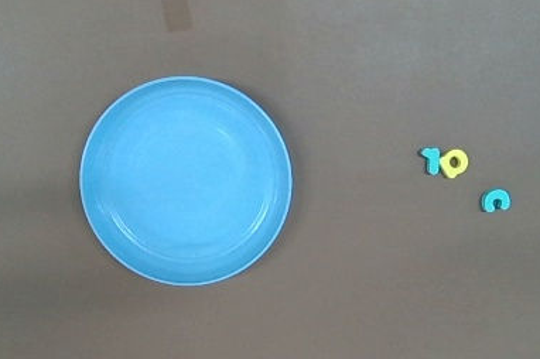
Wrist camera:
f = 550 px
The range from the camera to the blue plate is 53 cm.
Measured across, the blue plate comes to 20 cm.
